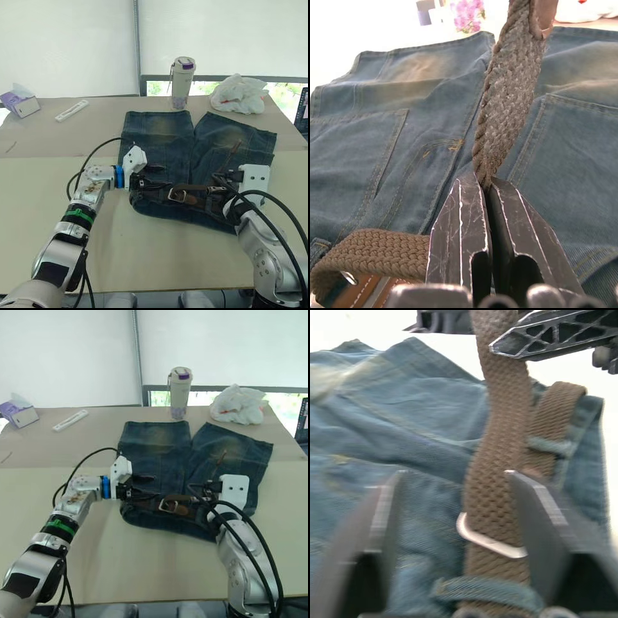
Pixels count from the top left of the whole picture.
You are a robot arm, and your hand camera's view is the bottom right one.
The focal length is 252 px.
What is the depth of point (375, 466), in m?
0.209
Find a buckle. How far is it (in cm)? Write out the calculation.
Location: (488, 541)
Edge pixels: (457, 520), (519, 558)
Apparent span = √((519 − 457)² + (558 − 520)²) = 73 px
True span ≈ 4.0 cm
Distance = focal length × true span ÷ apparent span = 252 × 4.0 ÷ 73 = 13.8 cm
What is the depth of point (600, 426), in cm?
24.1
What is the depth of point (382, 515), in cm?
7.0
